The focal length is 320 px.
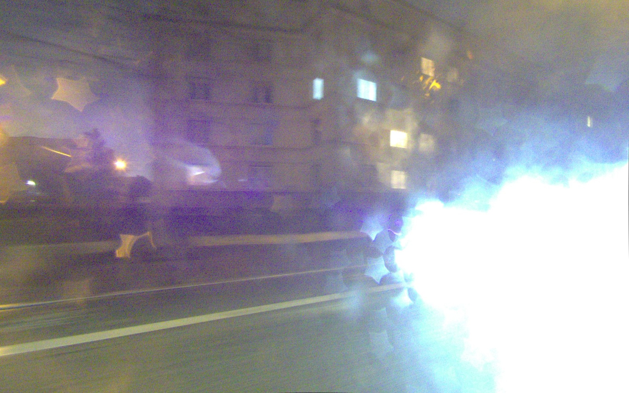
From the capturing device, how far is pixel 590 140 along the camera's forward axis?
42857 mm

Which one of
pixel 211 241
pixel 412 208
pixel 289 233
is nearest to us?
pixel 211 241

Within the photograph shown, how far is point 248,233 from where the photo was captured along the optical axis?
10.6 metres

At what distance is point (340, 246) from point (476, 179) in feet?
78.1

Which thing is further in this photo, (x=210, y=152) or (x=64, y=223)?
(x=210, y=152)

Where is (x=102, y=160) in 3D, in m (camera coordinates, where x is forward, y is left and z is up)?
(12.31, 8.18, 1.39)

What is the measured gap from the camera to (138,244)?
8.57m

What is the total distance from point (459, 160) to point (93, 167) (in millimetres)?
26377

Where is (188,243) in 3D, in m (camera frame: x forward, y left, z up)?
(9.58, 3.82, -1.27)

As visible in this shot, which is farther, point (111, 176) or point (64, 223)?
point (111, 176)

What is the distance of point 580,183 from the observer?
41.1 m

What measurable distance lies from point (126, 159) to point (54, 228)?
5.68 meters

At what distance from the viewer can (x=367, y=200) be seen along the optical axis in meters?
22.6

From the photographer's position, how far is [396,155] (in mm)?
23959

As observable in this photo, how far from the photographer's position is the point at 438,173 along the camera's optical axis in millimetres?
26478

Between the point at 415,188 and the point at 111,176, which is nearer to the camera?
the point at 111,176

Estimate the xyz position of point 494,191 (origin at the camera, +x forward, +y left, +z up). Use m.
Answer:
(31.29, -17.23, 0.74)

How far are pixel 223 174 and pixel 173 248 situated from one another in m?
15.2

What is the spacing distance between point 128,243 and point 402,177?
20.2 metres

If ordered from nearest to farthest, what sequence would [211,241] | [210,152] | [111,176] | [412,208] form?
[211,241] < [111,176] < [210,152] < [412,208]

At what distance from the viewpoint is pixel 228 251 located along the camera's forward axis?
30.7ft

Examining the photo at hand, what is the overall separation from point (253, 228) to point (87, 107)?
5546mm

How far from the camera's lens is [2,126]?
152 feet
